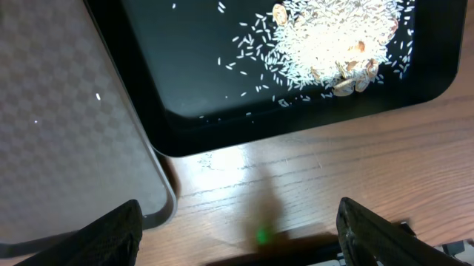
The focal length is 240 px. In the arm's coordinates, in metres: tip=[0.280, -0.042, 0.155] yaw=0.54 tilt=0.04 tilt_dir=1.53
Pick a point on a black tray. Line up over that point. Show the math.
Black tray: at (178, 84)
Going straight down, the gripper lands at: (232, 103)
Error right in the picture ≈ -0.053 m
Error up in the picture ≈ 0.020 m
Picture right, in the arm's axes = (cos(yaw), sin(yaw)) = (cos(0.54), sin(0.54)) = (0.858, 0.514)
Picture up, in the arm's axes = (-sin(yaw), cos(yaw)) = (-0.514, 0.858)
Move = error right × picture right + error up × picture up = -0.053 × (0.858, 0.514) + 0.020 × (-0.514, 0.858) = (-0.056, -0.010) m
New position = tip + move = (0.280, -0.042) + (-0.056, -0.010) = (0.224, -0.052) m
Distance to move = √((-0.056)² + (-0.010)²) = 0.057 m
Lined up already (within 0.02 m)? 0.057 ≥ 0.02, so no
